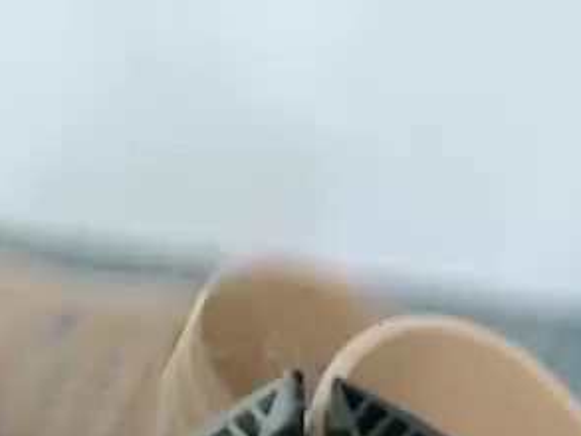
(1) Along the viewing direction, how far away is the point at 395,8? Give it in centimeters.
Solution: 51.9 cm
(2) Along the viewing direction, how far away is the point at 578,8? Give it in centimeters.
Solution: 53.2 cm
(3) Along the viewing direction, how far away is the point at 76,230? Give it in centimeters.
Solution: 59.5 cm
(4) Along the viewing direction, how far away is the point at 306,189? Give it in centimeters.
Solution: 59.5 cm
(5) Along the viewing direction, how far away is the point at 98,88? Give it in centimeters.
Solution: 53.2 cm
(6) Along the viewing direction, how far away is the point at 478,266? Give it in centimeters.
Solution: 65.9 cm
